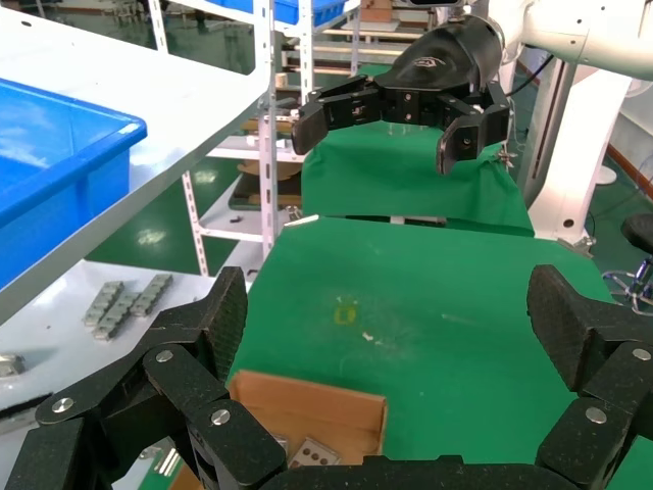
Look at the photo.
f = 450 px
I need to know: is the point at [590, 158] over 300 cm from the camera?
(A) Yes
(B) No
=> (B) No
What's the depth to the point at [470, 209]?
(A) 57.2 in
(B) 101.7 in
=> (A) 57.2 in
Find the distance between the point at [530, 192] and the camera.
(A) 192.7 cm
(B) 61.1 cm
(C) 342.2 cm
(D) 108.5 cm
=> (A) 192.7 cm
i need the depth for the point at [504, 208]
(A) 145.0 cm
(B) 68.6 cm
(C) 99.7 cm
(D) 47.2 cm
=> (A) 145.0 cm
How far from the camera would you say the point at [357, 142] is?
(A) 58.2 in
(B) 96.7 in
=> (A) 58.2 in
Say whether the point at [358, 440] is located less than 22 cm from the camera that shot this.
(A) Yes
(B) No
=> (B) No
